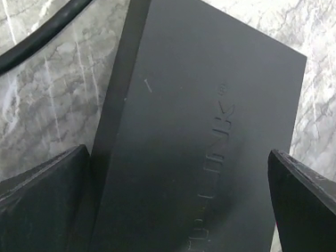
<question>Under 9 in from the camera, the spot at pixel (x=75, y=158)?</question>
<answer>Yes.</answer>
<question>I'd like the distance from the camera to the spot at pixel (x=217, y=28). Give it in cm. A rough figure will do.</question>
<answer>I'd estimate 15 cm.</answer>
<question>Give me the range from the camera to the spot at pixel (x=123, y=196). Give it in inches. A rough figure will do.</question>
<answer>Close to 5 in.</answer>
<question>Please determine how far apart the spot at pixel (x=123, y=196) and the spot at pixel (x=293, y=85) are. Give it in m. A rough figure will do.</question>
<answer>~0.11 m</answer>
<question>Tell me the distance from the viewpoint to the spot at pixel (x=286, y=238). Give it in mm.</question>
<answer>The camera is 118 mm from the spot at pixel (x=286, y=238).</answer>
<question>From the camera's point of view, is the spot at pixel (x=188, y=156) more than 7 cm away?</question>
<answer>Yes.</answer>
